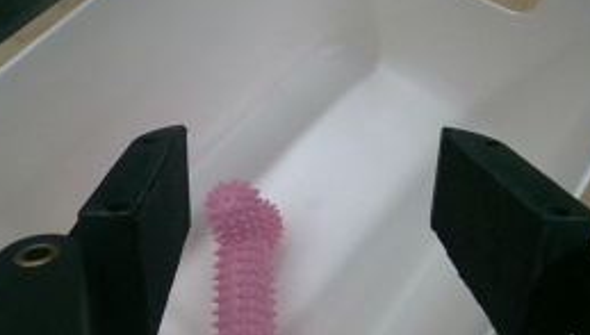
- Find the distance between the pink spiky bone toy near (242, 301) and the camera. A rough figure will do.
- 23 cm.
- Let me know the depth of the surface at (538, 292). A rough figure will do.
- 8 cm.
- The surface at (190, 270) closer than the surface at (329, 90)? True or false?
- True.
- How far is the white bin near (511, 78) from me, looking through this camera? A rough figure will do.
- 29 cm.
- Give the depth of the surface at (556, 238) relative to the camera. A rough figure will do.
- 7 cm.
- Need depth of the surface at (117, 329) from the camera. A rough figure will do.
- 8 cm.
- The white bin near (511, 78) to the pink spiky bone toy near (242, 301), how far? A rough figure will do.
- 20 cm.
